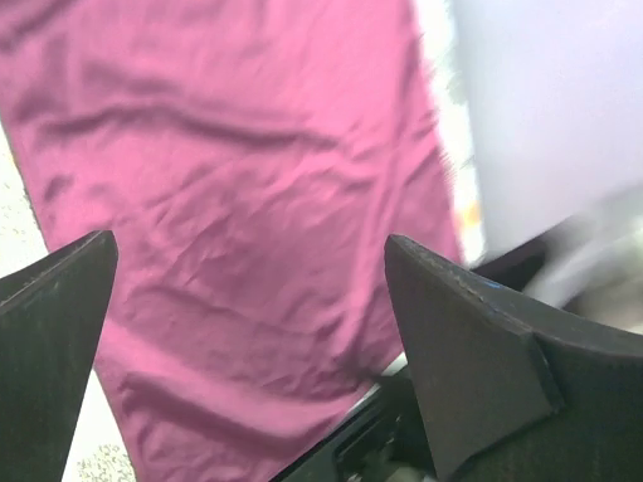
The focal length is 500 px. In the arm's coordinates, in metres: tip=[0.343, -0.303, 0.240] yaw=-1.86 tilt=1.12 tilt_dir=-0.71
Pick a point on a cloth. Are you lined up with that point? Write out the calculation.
Cloth: at (208, 82)
Going straight down, the gripper lands at: (34, 232)
Offset right in the picture: about 0.126 m
Offset up in the picture: about 0.120 m
Picture right, in the arm's axes = (cos(yaw), sin(yaw)) = (cos(-1.86), sin(-1.86)) = (-0.285, -0.958)
Picture up, in the arm's axes = (-sin(yaw), cos(yaw)) = (0.958, -0.285)
Move = offset right * picture right + offset up * picture up = 0.126 * (-0.285, -0.958) + 0.120 * (0.958, -0.285) = (0.079, -0.155) m
Goal = tip + move = (0.343, -0.303) + (0.079, -0.155) = (0.422, -0.458) m
Distance to move = sqrt(0.079^2 + (-0.155)^2) = 0.174 m
Lined up (within 0.02 m)? 0.174 >= 0.02, so no
